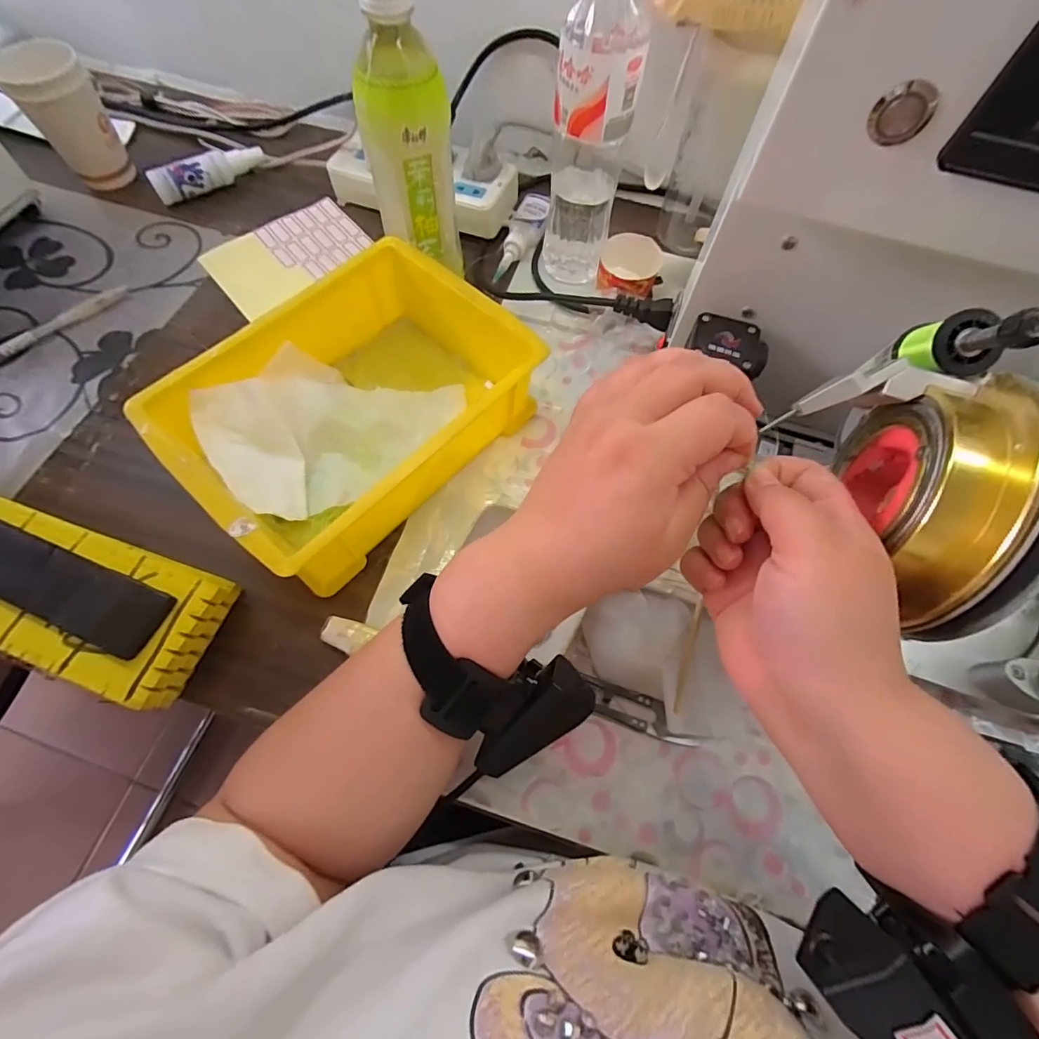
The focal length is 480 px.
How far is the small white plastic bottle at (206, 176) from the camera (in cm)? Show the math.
Endpoints: (154, 190), (263, 153)
Real size ≈ 12.1 cm
Size in the image = sqrt((263 - 154)^2 + (190 - 153)^2) = 115 px
Distance from the camera = focal length * real size / size in the image = 480 * 12.1 / 115 = 50.5 cm
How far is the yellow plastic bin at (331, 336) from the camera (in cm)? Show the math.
Endpoints: (211, 518), (468, 284)
Real size ≈ 26.5 cm
Size in the image = sqrt((468 - 211)^2 + (518 - 284)^2) = 348 px
Distance from the camera = focal length * real size / size in the image = 480 * 26.5 / 348 = 36.6 cm
